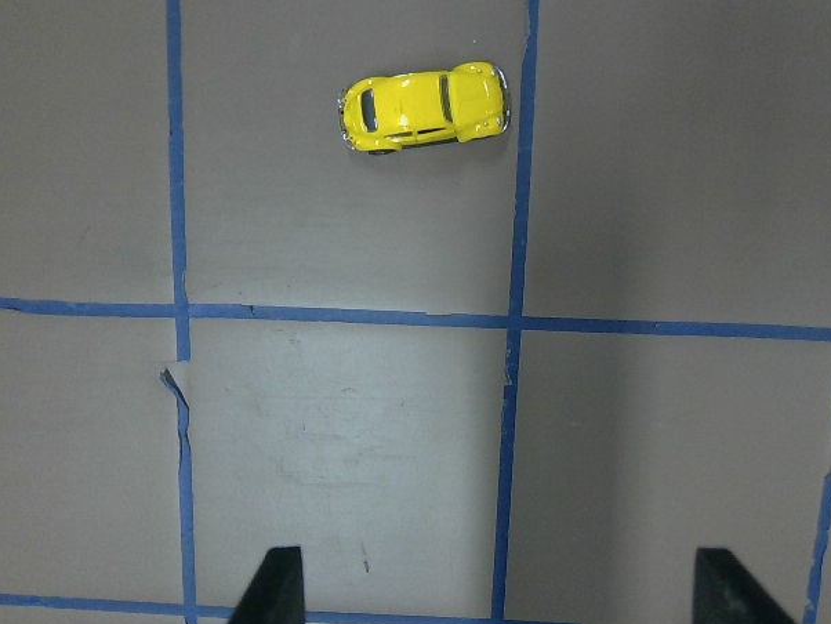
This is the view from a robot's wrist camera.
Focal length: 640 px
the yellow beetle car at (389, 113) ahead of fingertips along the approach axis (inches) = 11
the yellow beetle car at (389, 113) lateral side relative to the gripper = left
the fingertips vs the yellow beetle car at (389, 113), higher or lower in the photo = lower
